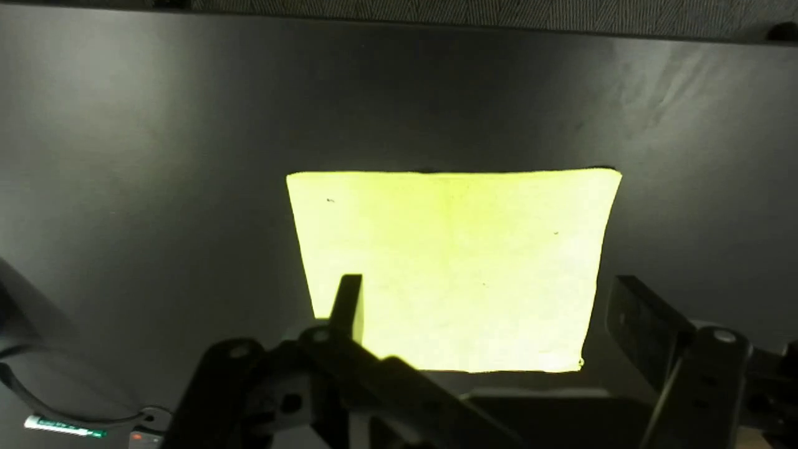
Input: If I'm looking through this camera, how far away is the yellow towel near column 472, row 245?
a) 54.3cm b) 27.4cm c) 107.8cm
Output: a
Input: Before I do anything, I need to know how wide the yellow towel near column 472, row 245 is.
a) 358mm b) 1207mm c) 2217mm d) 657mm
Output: a
